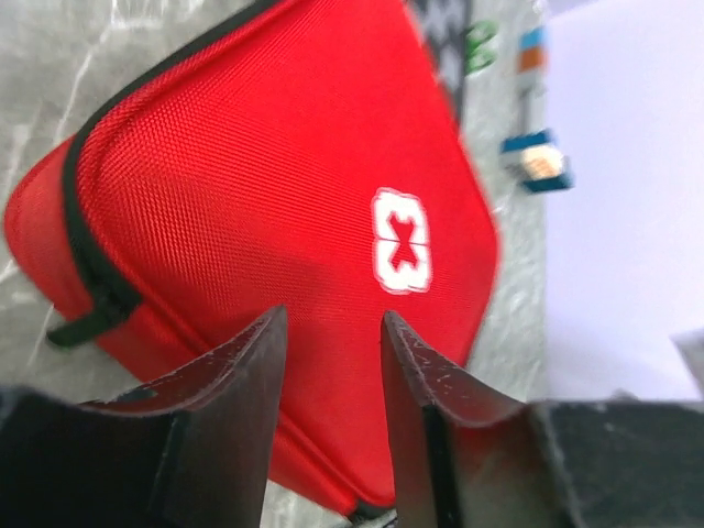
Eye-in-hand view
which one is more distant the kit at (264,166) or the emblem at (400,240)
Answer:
emblem
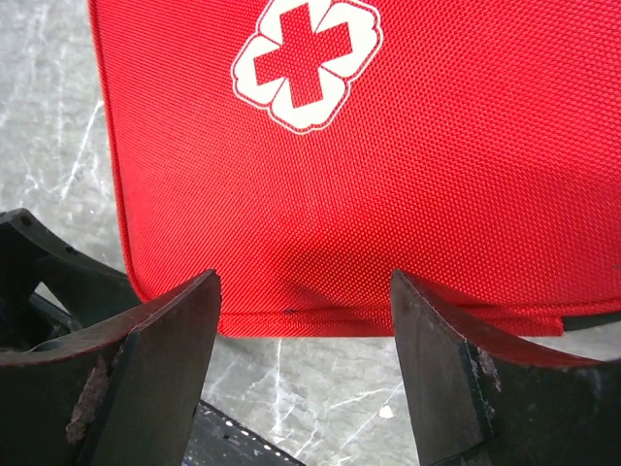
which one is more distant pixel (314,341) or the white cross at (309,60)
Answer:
pixel (314,341)
